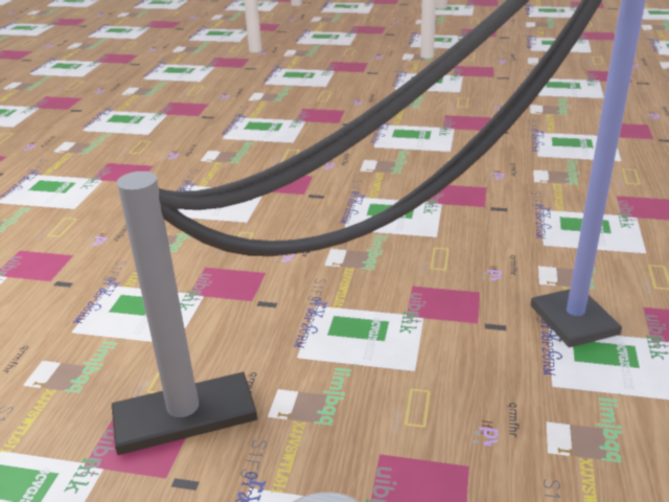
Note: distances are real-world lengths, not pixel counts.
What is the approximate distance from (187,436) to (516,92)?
42.5cm

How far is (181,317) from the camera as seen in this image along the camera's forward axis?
630mm

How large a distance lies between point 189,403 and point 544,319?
388 millimetres

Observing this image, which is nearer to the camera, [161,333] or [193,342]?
[161,333]

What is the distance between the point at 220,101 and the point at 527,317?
2.598 feet

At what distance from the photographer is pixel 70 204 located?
1059 millimetres

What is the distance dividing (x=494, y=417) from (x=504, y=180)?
1.575 feet

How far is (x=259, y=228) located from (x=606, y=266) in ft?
1.458

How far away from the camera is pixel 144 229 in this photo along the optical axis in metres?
0.567

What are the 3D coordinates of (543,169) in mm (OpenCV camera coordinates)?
(314, -122, 1099)

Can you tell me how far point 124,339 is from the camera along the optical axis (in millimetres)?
799

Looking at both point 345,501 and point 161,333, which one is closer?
point 345,501

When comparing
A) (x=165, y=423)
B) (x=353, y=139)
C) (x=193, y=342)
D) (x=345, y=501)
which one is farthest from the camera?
(x=193, y=342)

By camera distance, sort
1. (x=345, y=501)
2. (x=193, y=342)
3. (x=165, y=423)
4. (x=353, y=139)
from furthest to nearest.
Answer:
(x=193, y=342)
(x=165, y=423)
(x=353, y=139)
(x=345, y=501)

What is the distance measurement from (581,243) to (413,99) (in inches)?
10.38

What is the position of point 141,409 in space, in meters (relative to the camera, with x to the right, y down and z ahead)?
(-0.182, 0.149, 0.688)

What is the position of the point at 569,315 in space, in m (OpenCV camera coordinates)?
(0.252, 0.069, 0.784)

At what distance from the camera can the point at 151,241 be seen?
1.881 feet

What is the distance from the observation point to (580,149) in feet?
3.787

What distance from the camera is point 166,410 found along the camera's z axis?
68.6 centimetres

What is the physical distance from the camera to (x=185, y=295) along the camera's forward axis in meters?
0.863

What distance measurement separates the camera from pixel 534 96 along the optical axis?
0.624 metres
